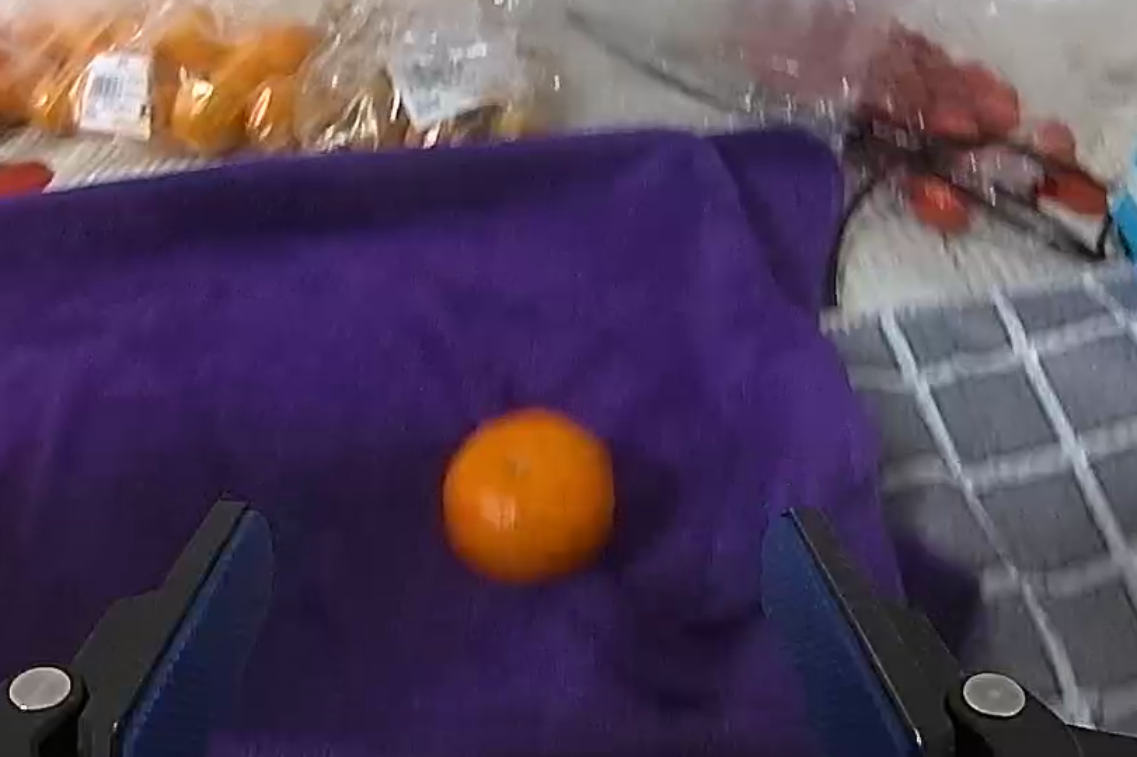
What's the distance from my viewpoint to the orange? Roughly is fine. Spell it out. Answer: one hundred eighty-nine millimetres
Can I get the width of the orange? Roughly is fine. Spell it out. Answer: forty millimetres
